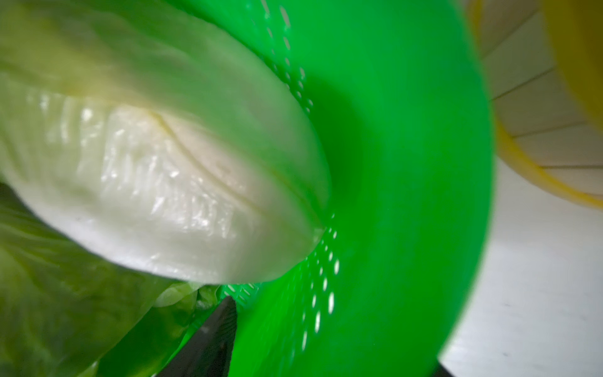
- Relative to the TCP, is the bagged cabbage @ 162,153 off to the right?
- no
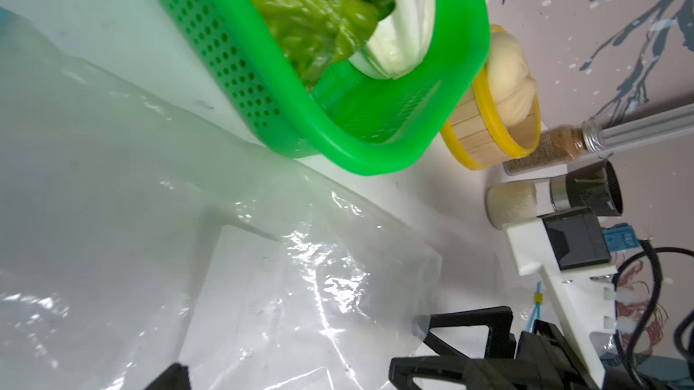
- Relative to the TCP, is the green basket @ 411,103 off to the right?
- yes
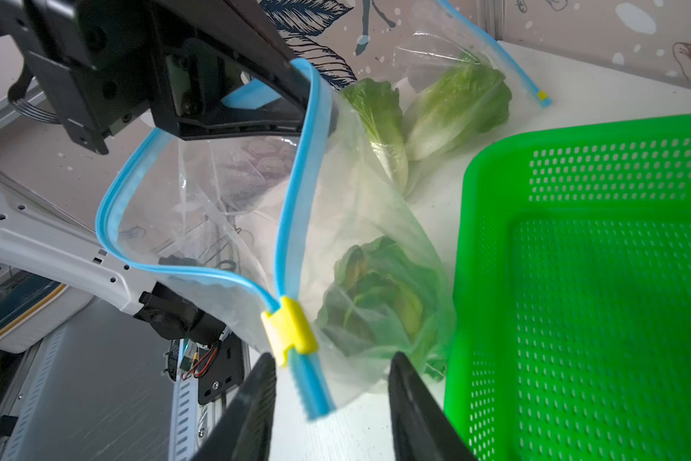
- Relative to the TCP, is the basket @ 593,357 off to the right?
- yes
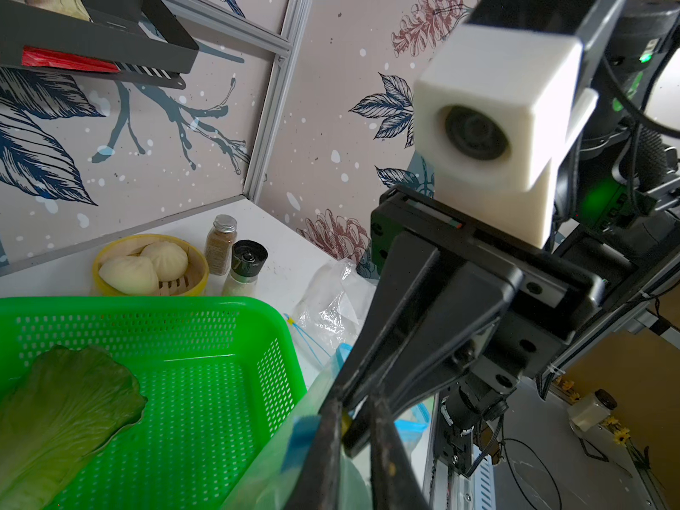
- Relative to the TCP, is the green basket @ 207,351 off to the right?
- no
